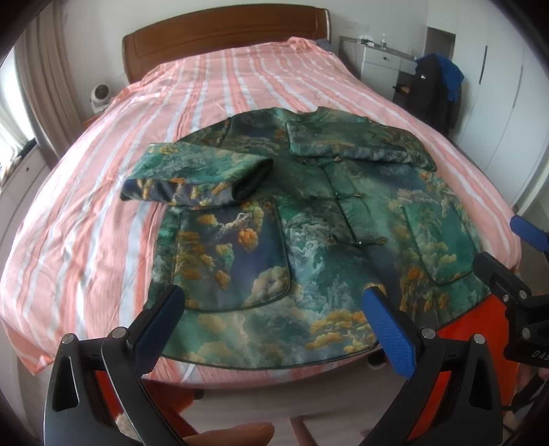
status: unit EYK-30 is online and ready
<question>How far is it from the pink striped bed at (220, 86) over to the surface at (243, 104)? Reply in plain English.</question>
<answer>A straight line from the pink striped bed at (220, 86) to the surface at (243, 104) would be 14.1 inches long.</answer>
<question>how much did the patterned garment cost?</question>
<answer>can't tell from the photo</answer>
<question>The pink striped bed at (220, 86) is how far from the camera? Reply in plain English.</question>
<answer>The distance from the camera to the pink striped bed at (220, 86) is 32.8 inches.</answer>
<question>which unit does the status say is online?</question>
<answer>EYK-30</answer>
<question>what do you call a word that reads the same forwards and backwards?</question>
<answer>a palindrome</answer>
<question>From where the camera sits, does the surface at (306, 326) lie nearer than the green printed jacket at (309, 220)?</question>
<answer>yes</answer>
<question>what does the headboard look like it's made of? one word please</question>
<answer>wood</answer>
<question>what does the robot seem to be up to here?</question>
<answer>it seems to be folding or laying out a piece of clothing on a bed.</answer>
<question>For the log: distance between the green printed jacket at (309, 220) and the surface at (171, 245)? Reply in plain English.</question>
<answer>The direct distance between the green printed jacket at (309, 220) and the surface at (171, 245) works out to 7.2 inches.</answer>
